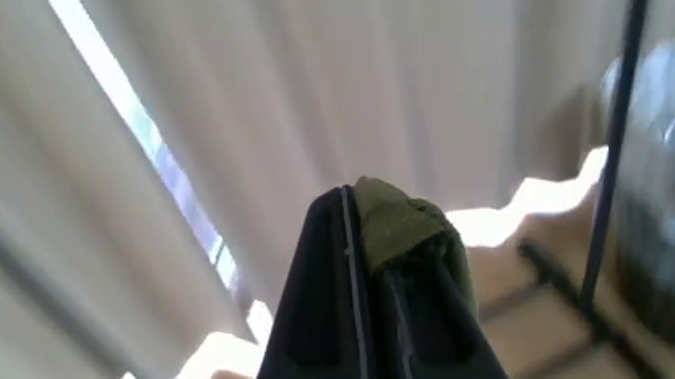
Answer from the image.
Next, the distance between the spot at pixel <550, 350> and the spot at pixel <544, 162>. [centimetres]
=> Approximately 40 cm.
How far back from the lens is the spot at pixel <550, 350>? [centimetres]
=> 99 cm, roughly.
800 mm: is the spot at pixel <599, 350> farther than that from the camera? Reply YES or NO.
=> YES.
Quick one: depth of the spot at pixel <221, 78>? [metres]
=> Roughly 0.78 m.
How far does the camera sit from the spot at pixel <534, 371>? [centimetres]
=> I'd estimate 97 cm.
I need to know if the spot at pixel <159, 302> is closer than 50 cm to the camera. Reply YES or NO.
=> NO.
